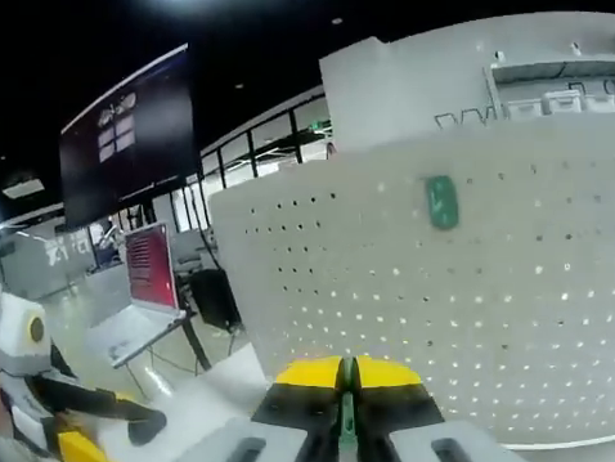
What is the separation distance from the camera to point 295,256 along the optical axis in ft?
1.04

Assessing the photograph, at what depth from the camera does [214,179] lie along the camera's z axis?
5.96 m

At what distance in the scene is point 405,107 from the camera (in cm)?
246.6

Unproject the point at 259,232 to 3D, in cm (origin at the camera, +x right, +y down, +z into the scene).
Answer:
(-6.3, 0.2, 35.1)

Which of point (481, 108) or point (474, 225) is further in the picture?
point (481, 108)

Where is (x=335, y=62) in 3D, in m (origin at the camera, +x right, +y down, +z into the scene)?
(0.256, -1.916, 2.665)

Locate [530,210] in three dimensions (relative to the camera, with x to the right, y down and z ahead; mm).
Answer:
(162, -15, 150)

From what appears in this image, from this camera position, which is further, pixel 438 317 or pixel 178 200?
pixel 178 200

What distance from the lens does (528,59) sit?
3.894ft

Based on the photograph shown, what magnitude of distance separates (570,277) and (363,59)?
303.2 cm

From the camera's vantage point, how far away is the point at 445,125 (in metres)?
2.27

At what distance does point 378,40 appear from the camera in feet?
7.79

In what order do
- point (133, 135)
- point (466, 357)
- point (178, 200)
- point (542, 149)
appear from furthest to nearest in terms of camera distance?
point (178, 200) > point (133, 135) > point (466, 357) > point (542, 149)

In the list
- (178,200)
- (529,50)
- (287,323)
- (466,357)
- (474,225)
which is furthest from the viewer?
(178,200)

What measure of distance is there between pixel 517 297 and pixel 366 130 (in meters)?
2.78

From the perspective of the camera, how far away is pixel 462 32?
72.45 inches

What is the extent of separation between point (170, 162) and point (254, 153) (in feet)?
14.55

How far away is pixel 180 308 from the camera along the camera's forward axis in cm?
66.3

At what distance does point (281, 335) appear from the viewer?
384 mm

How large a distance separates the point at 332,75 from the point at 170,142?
2737 mm

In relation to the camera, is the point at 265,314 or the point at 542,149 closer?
the point at 542,149

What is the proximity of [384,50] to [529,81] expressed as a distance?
154.9cm

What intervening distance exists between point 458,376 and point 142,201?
0.74m
